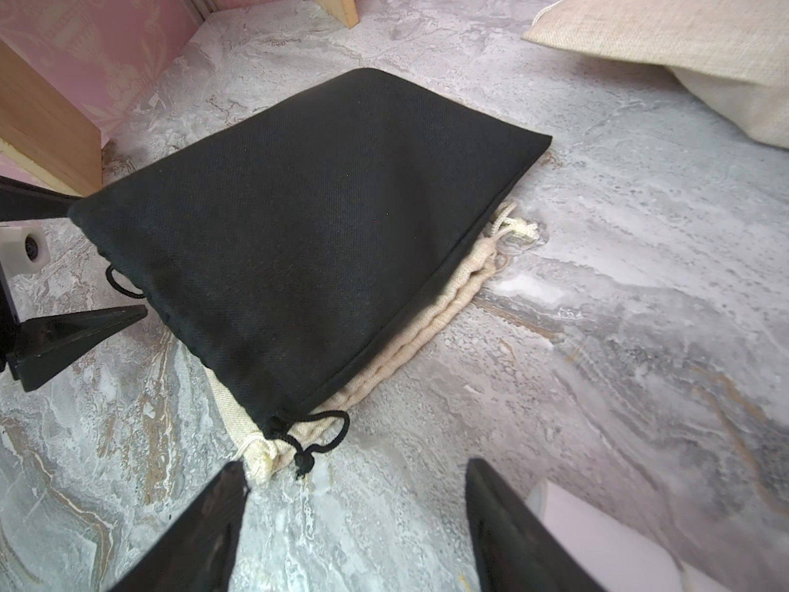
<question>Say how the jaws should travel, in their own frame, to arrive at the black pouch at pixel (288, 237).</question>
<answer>You'd move 1.5 inches left, 1.0 inches up and 5.0 inches forward.</answer>
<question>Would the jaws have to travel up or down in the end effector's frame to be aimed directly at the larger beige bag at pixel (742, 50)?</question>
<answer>Shift up.</answer>
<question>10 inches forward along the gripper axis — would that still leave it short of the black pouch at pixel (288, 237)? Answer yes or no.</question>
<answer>no</answer>
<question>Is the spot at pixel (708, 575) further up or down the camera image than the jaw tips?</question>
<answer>In the camera image, the spot at pixel (708, 575) appears further down.</answer>
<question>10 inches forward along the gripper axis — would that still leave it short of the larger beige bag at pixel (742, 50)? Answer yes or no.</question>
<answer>no</answer>
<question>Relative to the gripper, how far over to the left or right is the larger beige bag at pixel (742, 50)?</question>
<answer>About 7.4 inches right, I think.</answer>
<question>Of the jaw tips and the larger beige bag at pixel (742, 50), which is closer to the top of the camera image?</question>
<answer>The larger beige bag at pixel (742, 50) is closer to the top edge than the jaw tips.</answer>
